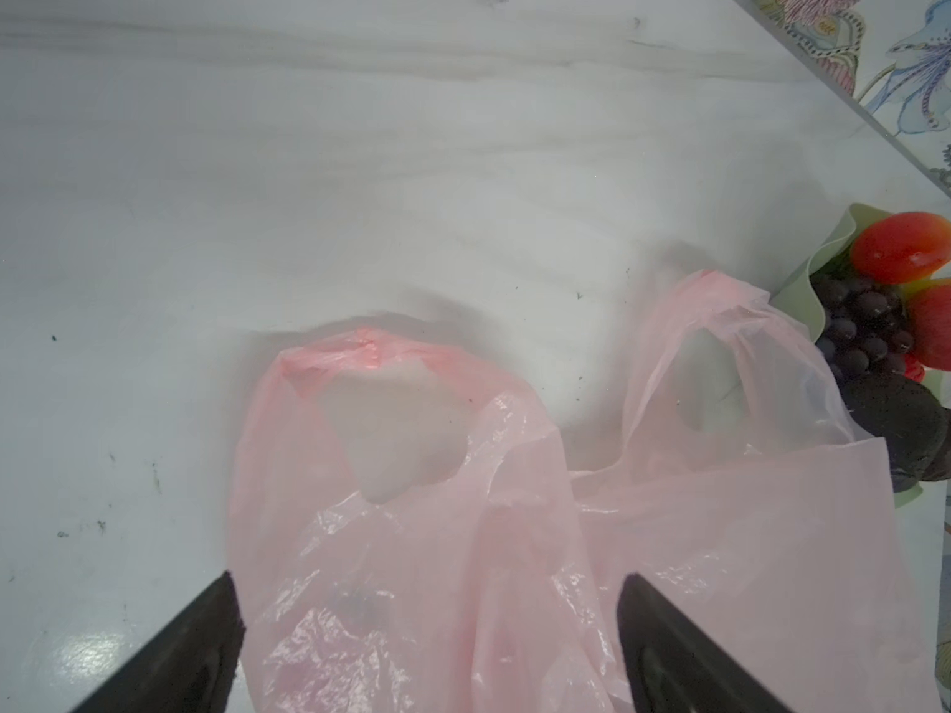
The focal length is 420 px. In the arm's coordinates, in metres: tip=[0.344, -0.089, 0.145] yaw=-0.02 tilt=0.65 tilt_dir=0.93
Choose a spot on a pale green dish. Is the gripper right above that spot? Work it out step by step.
Pale green dish: at (795, 299)
Where the gripper would land: (322, 483)
Gap right in the image ≈ 0.329 m
Gap up in the image ≈ 0.103 m
Image right, in the arm's axes = (cos(yaw), sin(yaw)) = (cos(-0.02), sin(-0.02)) = (1.000, -0.020)
Image up, in the arm's axes = (-sin(yaw), cos(yaw)) = (0.020, 1.000)
Move = gap right × image right + gap up × image up = 0.329 × (1.000, -0.020) + 0.103 × (0.020, 1.000) = (0.331, 0.096) m
Target = tip + move = (0.344, -0.089) + (0.331, 0.096) = (0.675, 0.007) m
Distance to move = √(0.331² + 0.096²) = 0.345 m
Lined up (within 0.02 m)? 0.345 ≥ 0.02, so no
